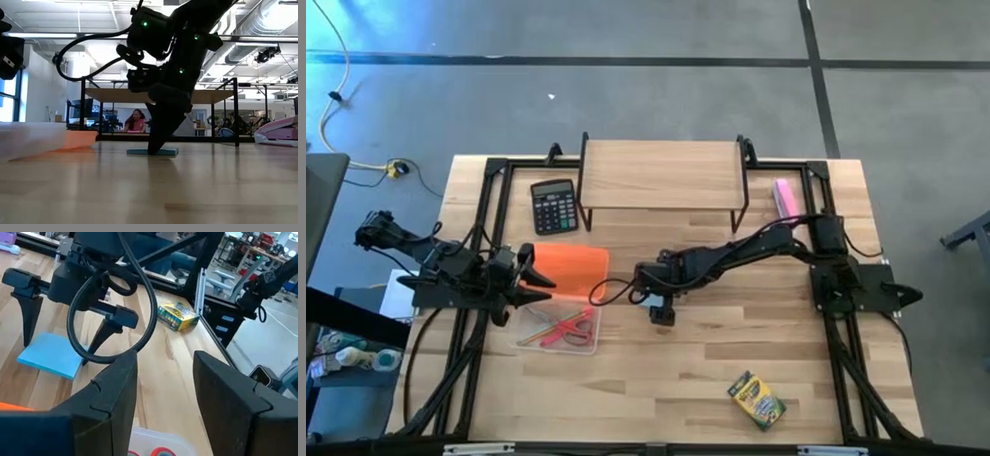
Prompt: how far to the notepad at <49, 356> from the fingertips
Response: about 11.2in

